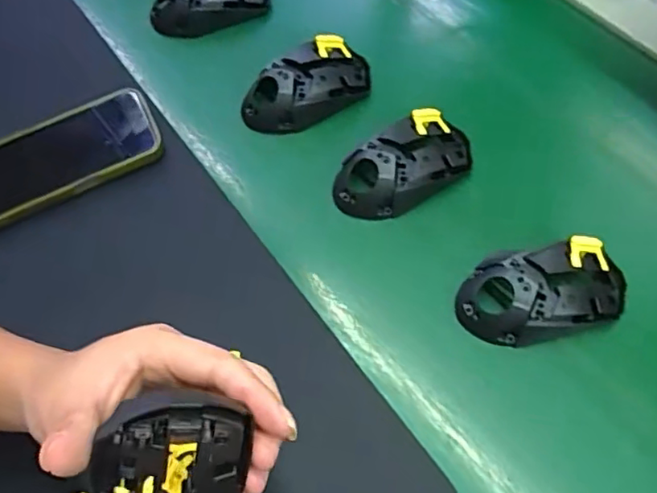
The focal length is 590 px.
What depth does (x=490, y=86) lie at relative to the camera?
592mm

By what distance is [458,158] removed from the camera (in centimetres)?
48.1

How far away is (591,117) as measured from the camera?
55.0cm

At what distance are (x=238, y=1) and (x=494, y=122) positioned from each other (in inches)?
10.61

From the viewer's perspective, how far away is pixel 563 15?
0.557 m

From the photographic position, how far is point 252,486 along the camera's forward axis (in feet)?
0.845

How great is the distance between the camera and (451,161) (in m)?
0.476

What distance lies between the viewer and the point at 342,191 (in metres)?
0.470

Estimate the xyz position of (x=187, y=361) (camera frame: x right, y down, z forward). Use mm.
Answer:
(-62, 52, 260)

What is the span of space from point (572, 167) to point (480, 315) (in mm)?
233

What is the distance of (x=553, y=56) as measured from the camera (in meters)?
0.554

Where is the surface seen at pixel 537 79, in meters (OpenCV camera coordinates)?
(0.195, -0.153, 0.562)

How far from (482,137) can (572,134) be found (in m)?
0.083

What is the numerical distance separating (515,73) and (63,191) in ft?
1.370

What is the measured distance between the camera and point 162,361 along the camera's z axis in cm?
26.3

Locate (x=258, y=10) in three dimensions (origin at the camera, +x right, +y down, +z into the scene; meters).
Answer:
(-0.066, -0.224, 0.591)
